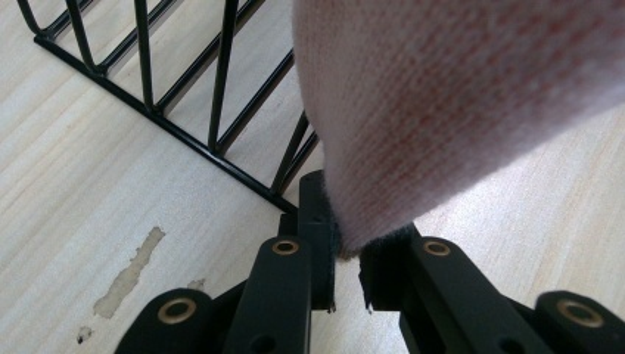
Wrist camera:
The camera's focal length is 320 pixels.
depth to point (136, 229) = 13.2 centimeters
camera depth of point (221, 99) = 11.1 centimeters
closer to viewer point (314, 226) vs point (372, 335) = point (314, 226)
